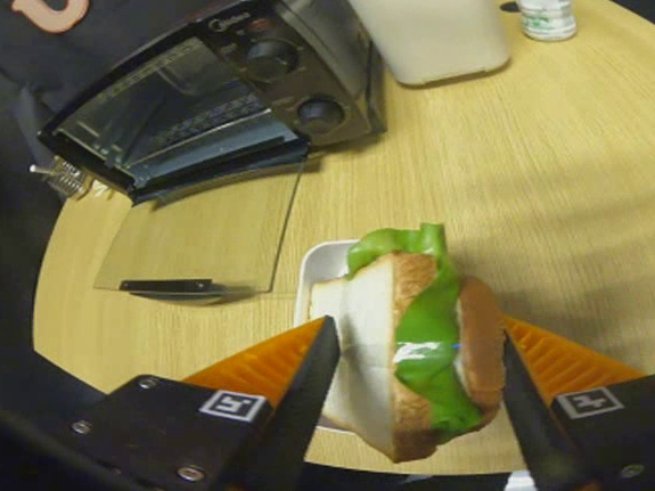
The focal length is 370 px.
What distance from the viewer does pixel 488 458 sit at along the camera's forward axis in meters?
0.171

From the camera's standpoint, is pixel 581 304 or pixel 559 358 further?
pixel 581 304

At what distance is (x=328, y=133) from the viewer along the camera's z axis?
0.303 metres

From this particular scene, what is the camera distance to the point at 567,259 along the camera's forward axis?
0.659 ft

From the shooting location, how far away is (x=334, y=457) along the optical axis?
21.5 cm

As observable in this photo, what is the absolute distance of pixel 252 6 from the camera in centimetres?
19.0

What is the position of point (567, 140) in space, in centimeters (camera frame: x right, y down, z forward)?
(18.2, -9.0, 23.2)

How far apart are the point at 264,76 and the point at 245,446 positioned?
0.255 meters

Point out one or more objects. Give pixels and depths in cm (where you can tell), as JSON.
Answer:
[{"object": "sandwich", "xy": [415, 342]}, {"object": "round wooden tabletop", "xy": [643, 171], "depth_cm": 19.1}]

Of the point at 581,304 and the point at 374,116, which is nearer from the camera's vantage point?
the point at 581,304

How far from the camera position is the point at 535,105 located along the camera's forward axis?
25.9 centimetres

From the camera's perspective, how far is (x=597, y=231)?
0.644 ft

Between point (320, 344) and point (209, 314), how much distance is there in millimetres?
223

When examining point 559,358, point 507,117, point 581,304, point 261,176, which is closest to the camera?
point 559,358

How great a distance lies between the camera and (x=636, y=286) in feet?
0.553

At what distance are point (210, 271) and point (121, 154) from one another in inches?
8.97

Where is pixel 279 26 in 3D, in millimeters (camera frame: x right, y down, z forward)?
(-40, -160, 204)

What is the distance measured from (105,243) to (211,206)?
0.264 m
